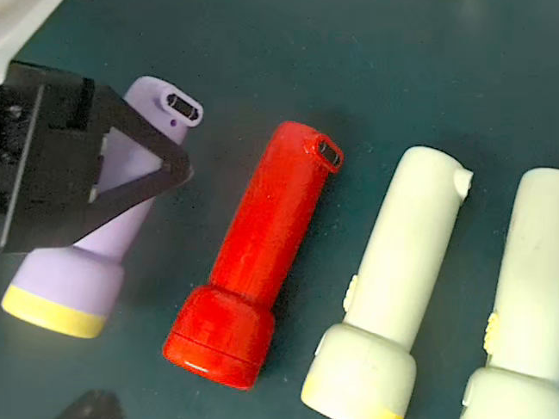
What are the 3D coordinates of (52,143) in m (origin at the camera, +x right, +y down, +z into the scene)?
(-0.082, -0.026, 0.236)

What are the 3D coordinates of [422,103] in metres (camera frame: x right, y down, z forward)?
(0.086, -0.059, 0.330)

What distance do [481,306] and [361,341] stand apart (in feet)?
0.226

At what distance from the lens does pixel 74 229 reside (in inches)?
10.01

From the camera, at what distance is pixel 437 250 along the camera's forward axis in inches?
10.84

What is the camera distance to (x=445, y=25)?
339 mm

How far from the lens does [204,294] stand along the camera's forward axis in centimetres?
30.2

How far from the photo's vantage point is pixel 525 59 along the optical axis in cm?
31.4

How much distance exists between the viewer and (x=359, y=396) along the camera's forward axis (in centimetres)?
26.0

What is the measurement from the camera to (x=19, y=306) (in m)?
0.301

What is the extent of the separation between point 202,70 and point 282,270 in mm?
152

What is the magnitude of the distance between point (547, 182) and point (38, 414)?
0.291 meters

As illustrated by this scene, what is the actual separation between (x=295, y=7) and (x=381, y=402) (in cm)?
24.1

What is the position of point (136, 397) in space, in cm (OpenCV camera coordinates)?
(-6.9, 8.7, 34.7)

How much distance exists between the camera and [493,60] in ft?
1.051

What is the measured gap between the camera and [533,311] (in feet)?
0.803
